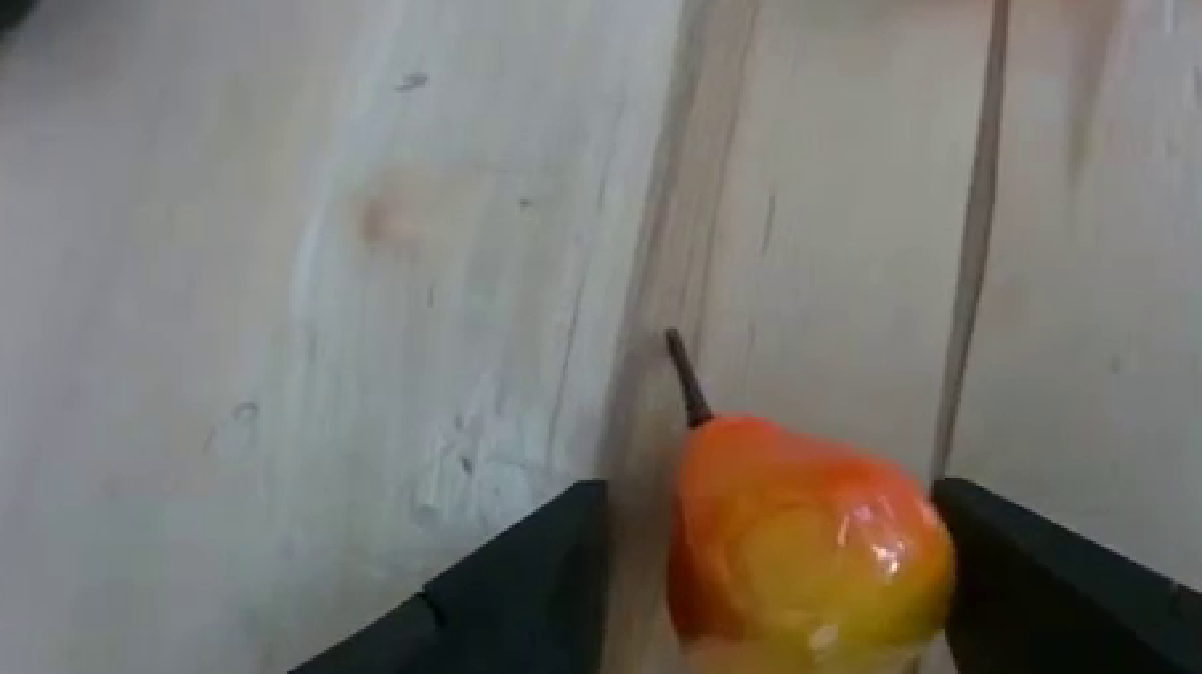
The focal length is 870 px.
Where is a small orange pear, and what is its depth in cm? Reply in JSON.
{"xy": [807, 566], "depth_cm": 8.4}
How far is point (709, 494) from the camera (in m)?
0.091
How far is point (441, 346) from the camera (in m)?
0.112
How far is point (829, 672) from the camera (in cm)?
8.6
